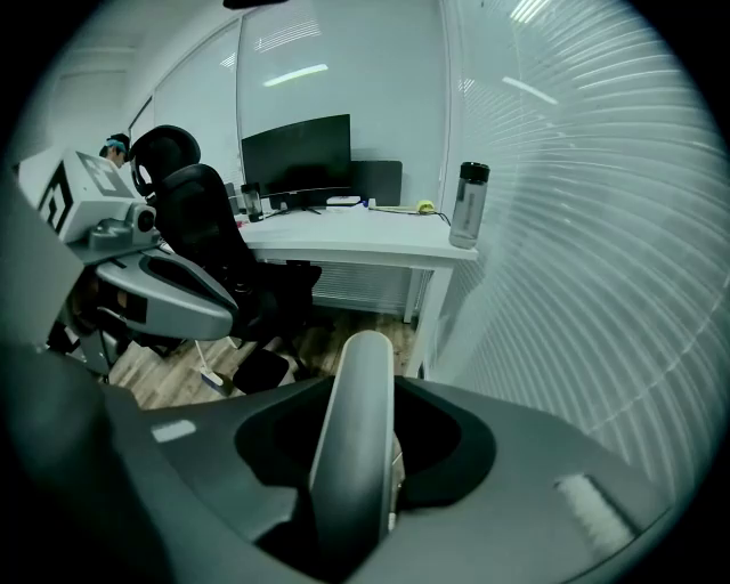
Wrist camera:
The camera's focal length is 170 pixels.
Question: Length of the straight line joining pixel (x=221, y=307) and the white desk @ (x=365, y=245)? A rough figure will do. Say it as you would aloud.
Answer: fourteen inches

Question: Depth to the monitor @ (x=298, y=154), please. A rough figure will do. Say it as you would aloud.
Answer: twenty-seven inches

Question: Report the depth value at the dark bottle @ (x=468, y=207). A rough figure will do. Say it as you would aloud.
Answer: thirteen inches

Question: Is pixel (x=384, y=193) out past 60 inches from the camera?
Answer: nope

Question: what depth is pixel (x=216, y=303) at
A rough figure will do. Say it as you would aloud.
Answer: four inches

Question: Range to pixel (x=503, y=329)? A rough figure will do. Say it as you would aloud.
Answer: thirteen inches

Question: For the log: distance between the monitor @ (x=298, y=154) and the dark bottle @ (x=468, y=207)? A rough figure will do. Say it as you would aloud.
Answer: thirty-two inches

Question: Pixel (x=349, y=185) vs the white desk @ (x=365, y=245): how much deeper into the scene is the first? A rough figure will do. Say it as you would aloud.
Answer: thirteen inches

